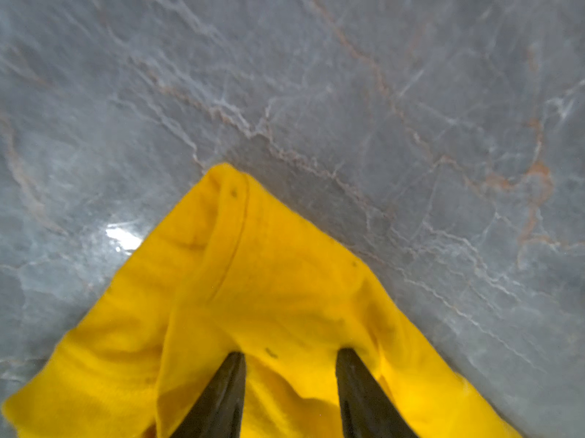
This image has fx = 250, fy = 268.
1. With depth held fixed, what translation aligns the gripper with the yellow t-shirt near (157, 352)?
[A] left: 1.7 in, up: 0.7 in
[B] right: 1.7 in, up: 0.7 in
[A] left: 1.7 in, up: 0.7 in
